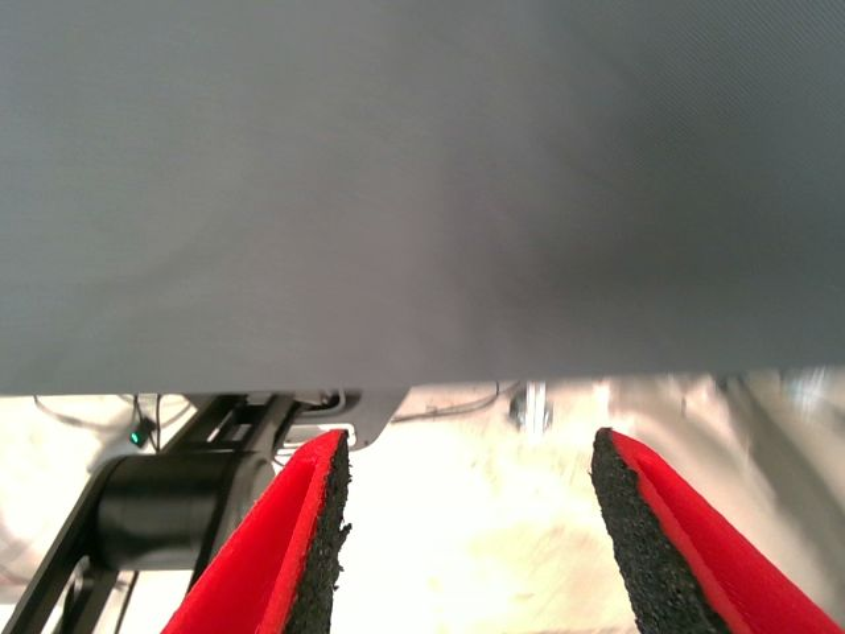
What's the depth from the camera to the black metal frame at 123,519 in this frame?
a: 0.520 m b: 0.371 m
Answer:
a
